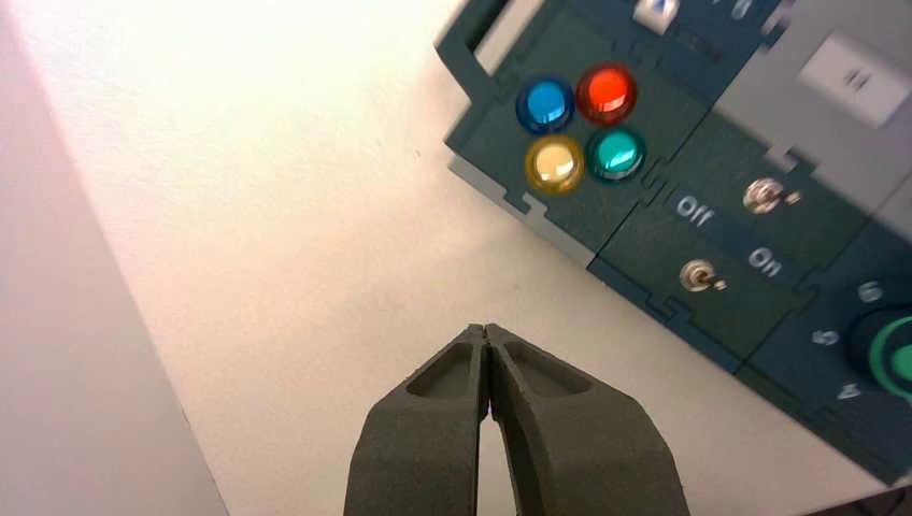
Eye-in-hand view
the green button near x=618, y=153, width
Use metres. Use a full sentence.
The width of the green button near x=618, y=153 is 0.023 m.
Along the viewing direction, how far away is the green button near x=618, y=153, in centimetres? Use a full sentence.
The green button near x=618, y=153 appears at a camera distance of 24.4 cm.
